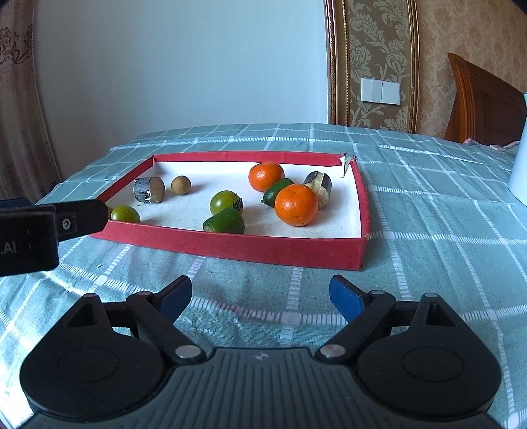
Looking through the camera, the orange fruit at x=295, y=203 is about 23.4 cm away.
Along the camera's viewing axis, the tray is 18.0 cm out.
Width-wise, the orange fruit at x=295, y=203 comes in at 4.3 cm.
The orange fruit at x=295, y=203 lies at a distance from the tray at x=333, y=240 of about 6.6 cm.
